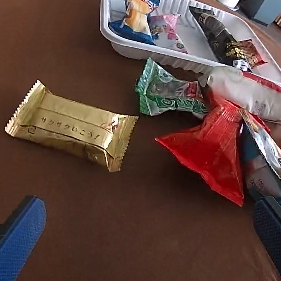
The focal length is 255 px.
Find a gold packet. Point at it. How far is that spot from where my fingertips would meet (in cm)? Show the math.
Where the fingertips would meet: at (149, 193), depth ≈ 13.1 cm
Gold packet: at (70, 126), depth ≈ 18.5 cm
Forward = object depth − fingertip depth = 18.5 − 13.1 = 5.4 cm
Right of the fingertips ≈ -5.9 cm
Down from the fingertips ≈ -3.5 cm
Straight-line distance = √(forward² + right² + down²) = √(5.4² + (-5.9)² + (-3.5)²) = 8.7 cm
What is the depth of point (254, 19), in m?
2.13
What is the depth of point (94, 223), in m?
0.17
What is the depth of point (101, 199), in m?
0.18
